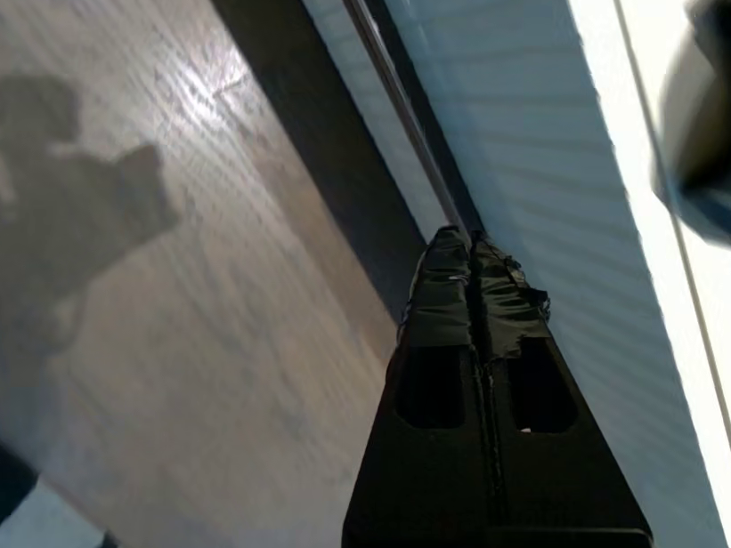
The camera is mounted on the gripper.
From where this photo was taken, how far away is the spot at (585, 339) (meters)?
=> 0.339 m or so.
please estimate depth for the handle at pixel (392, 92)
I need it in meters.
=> Its depth is about 0.348 m.
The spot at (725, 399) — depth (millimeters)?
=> Approximately 280 mm.
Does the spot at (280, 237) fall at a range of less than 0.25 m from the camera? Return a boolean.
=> False
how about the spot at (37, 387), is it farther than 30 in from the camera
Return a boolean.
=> False
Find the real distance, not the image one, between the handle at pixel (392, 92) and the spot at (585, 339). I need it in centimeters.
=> I get 19.1 cm.
